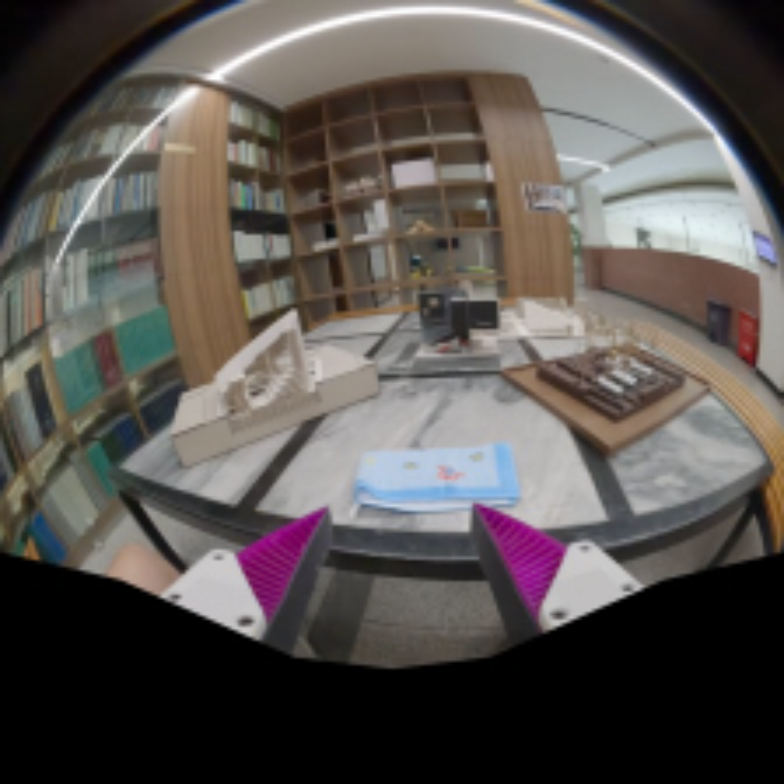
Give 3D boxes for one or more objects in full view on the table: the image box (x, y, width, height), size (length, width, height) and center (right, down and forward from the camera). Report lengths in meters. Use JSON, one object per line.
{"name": "blue folded cloth", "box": [354, 444, 168, 67], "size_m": [0.250, 0.123, 0.019], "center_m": [0.070, 0.136, 0.463]}

